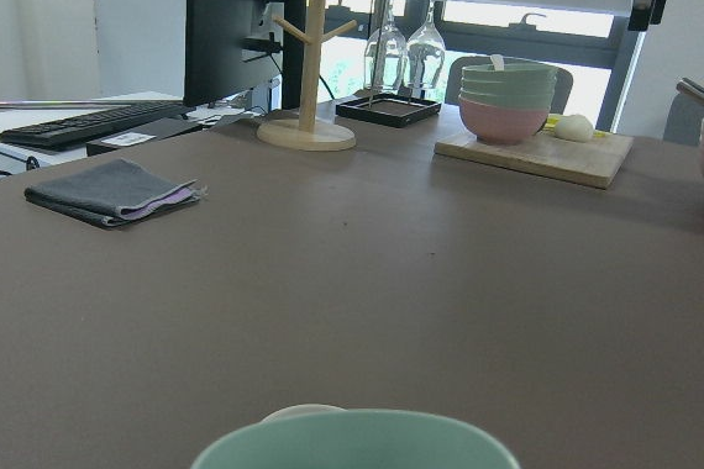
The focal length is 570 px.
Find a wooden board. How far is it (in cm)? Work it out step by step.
Position in the image: (589, 162)
Endpoints: (461, 158), (622, 161)
Apparent size = √((622 - 461)² + (161 - 158)²) = 161 px
True size ≈ 23.1 cm
Distance from the camera = focal length × true size / apparent size = 570 × 23.1 / 161 = 81.8 cm
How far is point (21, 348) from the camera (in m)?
0.339
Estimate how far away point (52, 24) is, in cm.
213.7
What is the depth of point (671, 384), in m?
0.359
